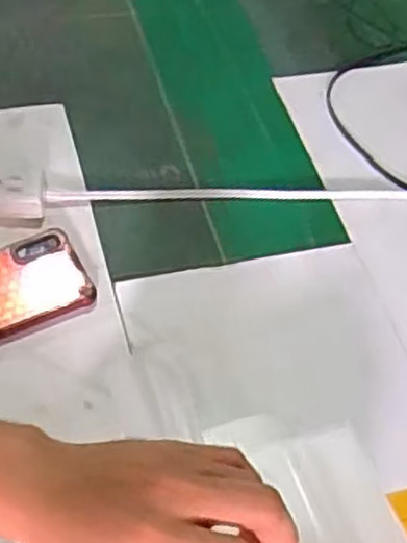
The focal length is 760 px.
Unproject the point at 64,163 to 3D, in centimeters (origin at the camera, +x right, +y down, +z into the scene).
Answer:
(-13.5, -10.5, 72.6)

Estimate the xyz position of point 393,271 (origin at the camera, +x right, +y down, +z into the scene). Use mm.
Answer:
(172, -1, 704)

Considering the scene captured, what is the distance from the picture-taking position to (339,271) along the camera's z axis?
0.70 meters

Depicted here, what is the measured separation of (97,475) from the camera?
377 mm

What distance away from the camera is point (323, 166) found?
0.77 meters

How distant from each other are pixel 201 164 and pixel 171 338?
189 millimetres

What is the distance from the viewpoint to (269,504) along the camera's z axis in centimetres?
36.4

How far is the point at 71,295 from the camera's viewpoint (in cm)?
64.1

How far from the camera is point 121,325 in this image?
64.3cm

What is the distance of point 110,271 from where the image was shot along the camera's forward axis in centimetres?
66.8

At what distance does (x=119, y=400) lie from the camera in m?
0.61

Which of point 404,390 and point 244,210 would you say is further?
point 244,210

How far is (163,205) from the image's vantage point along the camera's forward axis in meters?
0.72

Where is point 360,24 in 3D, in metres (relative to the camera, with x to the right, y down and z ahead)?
(0.187, -0.294, 0.911)

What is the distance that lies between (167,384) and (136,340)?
45 millimetres

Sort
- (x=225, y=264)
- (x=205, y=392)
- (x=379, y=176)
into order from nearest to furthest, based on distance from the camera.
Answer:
1. (x=205, y=392)
2. (x=225, y=264)
3. (x=379, y=176)

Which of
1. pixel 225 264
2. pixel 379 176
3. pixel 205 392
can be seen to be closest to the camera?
pixel 205 392

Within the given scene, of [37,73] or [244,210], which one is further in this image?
[37,73]

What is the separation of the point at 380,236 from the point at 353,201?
4.7cm

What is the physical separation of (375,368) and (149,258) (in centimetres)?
21.5

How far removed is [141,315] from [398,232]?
261mm

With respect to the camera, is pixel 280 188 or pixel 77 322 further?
pixel 280 188

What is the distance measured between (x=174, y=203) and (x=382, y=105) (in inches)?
10.79
